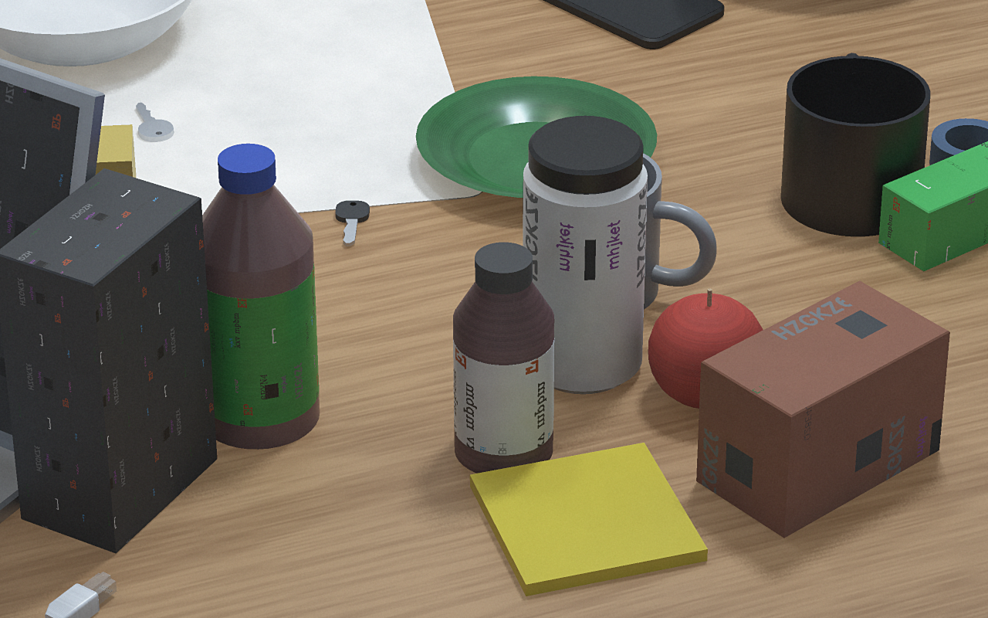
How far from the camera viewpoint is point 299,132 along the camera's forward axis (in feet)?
6.593

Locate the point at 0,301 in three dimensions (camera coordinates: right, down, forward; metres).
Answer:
(-0.246, -0.004, 1.600)

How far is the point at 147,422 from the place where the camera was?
164.3 cm

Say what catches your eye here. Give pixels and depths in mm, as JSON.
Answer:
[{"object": "key", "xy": [153, 126], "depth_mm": 2009}, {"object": "box", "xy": [821, 407], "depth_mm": 1633}]

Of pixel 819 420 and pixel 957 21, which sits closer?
pixel 819 420

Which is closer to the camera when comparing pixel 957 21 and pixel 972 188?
pixel 972 188

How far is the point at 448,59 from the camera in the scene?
2.089 m

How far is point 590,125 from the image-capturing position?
1729 millimetres

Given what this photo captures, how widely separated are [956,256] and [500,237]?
0.884 ft

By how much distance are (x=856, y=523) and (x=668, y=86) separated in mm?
469

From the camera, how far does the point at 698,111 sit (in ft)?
6.666

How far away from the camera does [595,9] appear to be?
6.984 feet

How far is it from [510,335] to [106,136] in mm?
374

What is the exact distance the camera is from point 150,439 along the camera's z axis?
165.0 cm

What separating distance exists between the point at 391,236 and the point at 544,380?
25.3 centimetres

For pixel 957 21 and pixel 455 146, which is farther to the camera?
pixel 957 21

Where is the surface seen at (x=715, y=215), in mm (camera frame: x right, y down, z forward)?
(133, -56, 1927)

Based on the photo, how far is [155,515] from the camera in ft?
5.502
